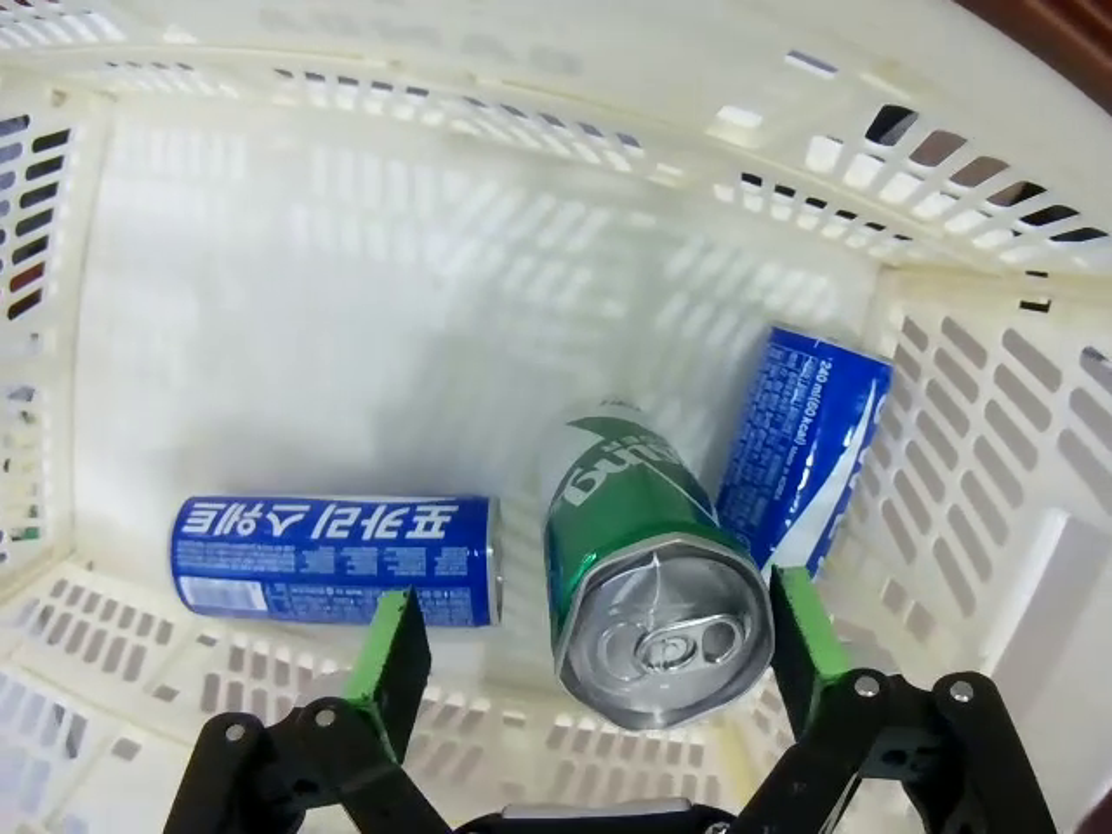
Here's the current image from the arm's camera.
Operator: Which of the green can @ (643, 563) or the blue can @ (334, 560) is the shorter distance from the camera?
Robot: the green can
Operator: For my lab report, what is the width of the green can @ (643, 563) in mm?
Robot: 46 mm
